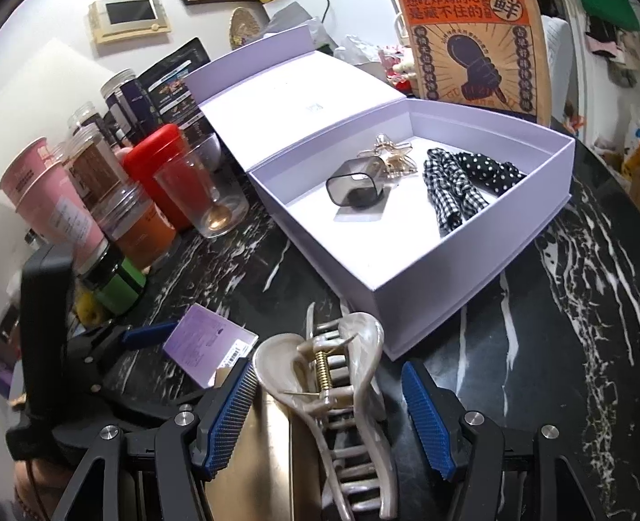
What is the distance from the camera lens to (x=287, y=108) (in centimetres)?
31.1

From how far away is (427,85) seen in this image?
0.873ft

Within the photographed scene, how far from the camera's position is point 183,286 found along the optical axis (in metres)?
0.280

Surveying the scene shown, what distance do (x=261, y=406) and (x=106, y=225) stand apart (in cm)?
32.2

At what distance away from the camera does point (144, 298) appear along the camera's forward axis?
0.989 ft

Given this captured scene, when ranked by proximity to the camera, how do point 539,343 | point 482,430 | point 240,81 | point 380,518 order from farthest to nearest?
point 240,81
point 539,343
point 380,518
point 482,430

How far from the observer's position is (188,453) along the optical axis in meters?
0.058

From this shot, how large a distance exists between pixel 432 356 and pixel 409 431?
4.3 cm

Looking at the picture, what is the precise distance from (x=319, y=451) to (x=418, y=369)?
2.52 inches

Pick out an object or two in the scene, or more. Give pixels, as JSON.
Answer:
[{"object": "black marble worktop", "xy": [583, 341]}]

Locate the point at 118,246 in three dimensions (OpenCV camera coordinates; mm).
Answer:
(-262, -25, 294)

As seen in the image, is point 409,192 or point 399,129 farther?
point 399,129

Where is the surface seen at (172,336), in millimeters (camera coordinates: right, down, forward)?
(-124, 60, 202)

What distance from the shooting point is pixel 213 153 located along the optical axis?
272 millimetres

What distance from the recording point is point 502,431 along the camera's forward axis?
5.8 centimetres

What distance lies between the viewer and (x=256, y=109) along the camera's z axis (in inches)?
12.60

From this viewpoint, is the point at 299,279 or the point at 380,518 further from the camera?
the point at 299,279

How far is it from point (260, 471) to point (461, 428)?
0.079 m
